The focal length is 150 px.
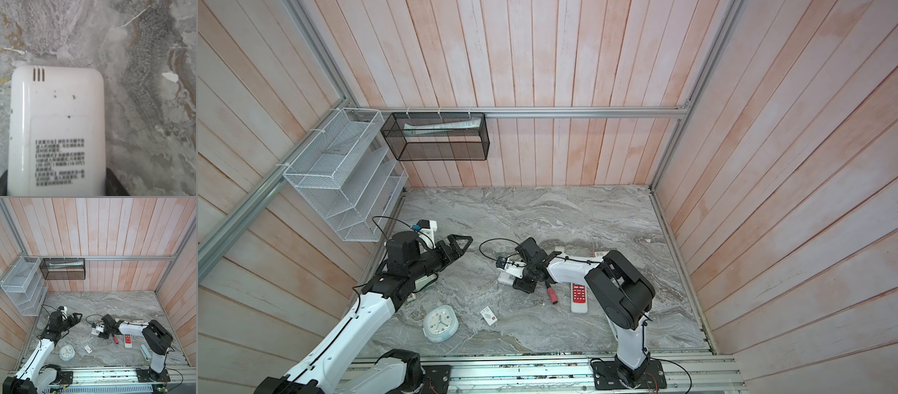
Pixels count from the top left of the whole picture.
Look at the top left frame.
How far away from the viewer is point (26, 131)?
0.235ft

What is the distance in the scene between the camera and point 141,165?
12.1cm

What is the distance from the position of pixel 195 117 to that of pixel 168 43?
0.055 meters

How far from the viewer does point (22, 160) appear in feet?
0.230

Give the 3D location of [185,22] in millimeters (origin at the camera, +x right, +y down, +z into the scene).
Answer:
(66, -56, 141)

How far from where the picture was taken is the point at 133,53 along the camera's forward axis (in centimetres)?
12.4

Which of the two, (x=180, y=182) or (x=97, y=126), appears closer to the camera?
(x=97, y=126)

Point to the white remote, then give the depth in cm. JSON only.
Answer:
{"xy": [56, 103], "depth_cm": 7.9}

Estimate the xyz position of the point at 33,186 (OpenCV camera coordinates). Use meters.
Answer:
(-0.032, 0.041, 0.071)

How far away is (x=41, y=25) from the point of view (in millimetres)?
101

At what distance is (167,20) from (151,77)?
46mm

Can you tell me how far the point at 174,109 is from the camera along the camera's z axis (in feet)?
0.434

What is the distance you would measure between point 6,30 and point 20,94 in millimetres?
53

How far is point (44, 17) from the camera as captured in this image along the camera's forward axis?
10.2 centimetres

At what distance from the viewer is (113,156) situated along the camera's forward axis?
0.114 metres

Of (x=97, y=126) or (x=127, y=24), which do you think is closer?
(x=97, y=126)

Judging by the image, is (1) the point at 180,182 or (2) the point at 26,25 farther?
(1) the point at 180,182
